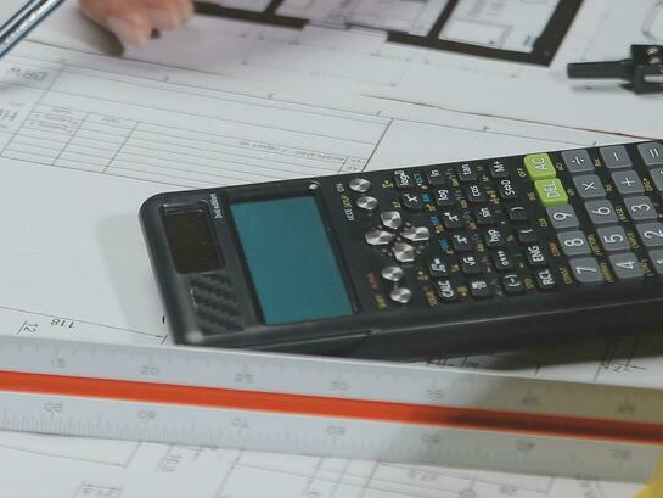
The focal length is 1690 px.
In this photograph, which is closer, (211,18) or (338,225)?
(338,225)

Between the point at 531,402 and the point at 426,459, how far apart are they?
0.13 feet

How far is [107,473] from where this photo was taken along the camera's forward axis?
0.55 metres

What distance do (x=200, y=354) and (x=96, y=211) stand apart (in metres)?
0.12

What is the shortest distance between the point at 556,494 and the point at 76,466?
6.0 inches

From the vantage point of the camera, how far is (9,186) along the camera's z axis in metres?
0.67

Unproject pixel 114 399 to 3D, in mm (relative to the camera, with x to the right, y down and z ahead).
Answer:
(-70, 49, 558)

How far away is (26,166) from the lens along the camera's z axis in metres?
0.68

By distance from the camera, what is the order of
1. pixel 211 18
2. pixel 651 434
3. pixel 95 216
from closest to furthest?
1. pixel 651 434
2. pixel 95 216
3. pixel 211 18

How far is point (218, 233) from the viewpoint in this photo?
1.97 feet

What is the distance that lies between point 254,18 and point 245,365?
26cm

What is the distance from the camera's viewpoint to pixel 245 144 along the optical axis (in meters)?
0.68

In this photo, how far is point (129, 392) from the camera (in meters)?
0.56

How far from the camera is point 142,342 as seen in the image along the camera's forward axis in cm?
59

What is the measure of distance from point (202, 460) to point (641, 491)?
0.46 feet

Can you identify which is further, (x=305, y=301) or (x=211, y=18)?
(x=211, y=18)

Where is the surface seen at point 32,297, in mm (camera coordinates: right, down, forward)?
(-107, 17, 614)

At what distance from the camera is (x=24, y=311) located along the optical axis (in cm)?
61

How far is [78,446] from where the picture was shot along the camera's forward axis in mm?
555

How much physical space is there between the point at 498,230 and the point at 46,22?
265 mm

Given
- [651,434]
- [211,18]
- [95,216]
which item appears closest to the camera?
[651,434]

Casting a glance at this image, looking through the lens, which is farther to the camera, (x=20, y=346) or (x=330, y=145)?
(x=330, y=145)

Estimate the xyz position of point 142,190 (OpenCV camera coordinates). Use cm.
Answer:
(-7, -2, 66)
